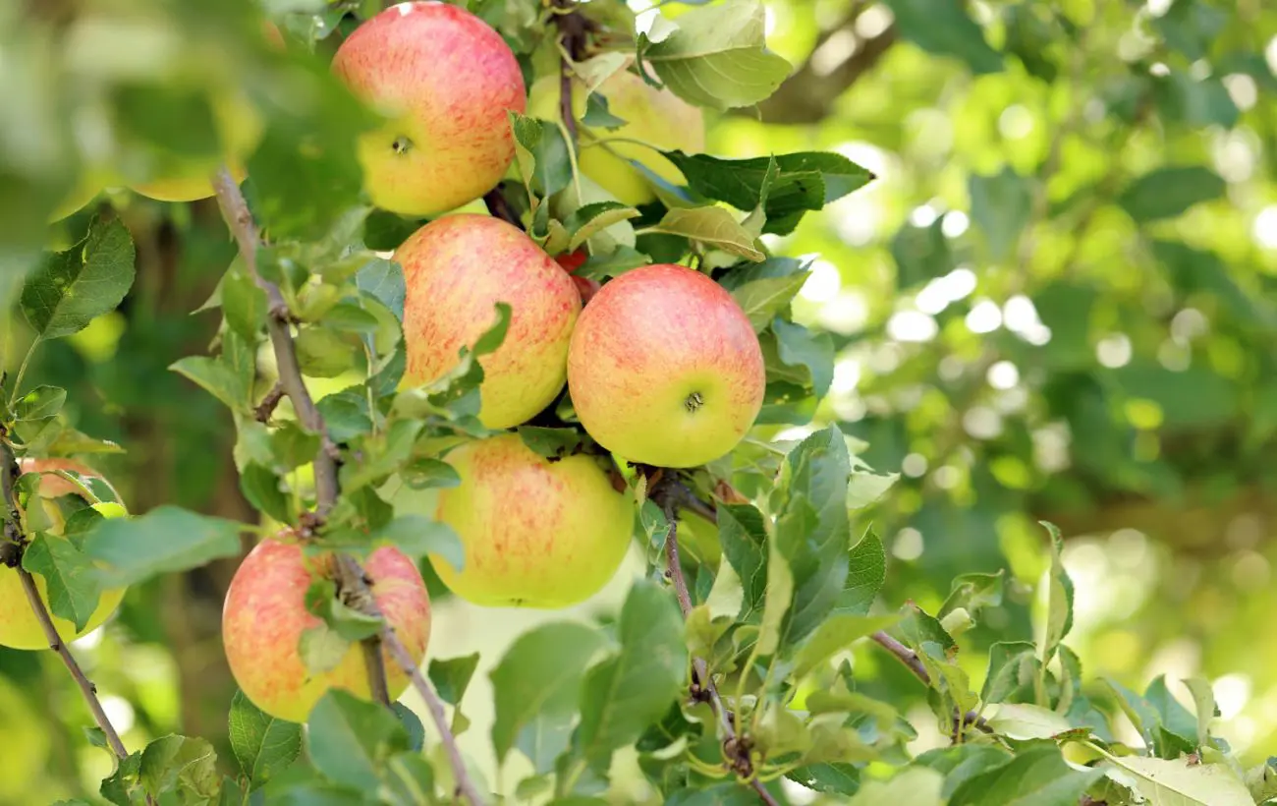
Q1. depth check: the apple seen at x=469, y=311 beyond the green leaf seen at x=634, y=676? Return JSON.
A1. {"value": true}

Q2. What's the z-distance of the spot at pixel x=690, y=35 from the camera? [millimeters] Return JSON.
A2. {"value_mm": 783}

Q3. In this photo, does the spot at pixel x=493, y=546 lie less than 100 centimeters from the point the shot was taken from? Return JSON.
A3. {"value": true}

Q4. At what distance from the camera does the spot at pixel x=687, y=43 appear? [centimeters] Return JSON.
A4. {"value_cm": 78}

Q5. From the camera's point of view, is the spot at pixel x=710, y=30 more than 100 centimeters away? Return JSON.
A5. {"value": false}

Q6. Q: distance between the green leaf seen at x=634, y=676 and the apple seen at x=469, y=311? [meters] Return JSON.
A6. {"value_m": 0.19}

